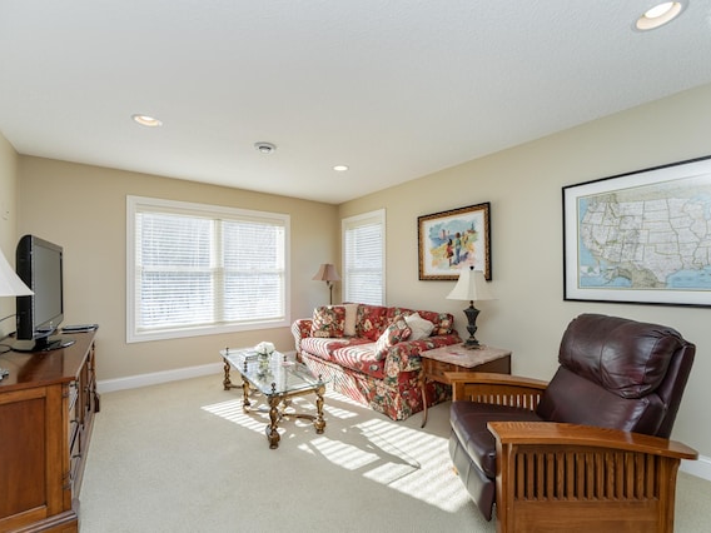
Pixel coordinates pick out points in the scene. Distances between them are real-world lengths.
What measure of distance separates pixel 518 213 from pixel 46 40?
336cm

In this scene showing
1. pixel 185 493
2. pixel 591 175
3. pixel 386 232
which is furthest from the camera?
pixel 386 232

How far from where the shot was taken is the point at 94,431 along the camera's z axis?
281 cm

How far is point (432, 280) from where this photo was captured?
154 inches

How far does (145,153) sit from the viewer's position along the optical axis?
329 centimetres

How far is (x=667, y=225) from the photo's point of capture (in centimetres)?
226

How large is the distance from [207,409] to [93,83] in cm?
268

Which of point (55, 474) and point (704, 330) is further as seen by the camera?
point (704, 330)

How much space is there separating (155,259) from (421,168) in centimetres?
318

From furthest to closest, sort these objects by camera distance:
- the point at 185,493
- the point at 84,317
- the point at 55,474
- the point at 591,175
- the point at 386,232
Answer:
the point at 386,232, the point at 84,317, the point at 591,175, the point at 185,493, the point at 55,474

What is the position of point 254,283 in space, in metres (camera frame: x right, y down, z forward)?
(-1.37, 0.23, 4.76)

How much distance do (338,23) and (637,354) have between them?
2.07 m

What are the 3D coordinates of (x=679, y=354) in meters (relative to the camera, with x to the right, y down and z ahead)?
(1.43, 0.39, 1.52)

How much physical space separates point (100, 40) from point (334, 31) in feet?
3.81

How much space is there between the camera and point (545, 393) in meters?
2.11

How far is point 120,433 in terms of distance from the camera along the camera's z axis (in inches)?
109

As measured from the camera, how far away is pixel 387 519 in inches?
69.9

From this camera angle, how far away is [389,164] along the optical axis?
364 centimetres

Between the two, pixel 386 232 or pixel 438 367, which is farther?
pixel 386 232

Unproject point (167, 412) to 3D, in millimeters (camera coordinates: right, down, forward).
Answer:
(-1701, 1319, 3165)

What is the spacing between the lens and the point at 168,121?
263 centimetres

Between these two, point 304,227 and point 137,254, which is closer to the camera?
point 137,254

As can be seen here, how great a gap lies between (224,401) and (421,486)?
7.12 feet
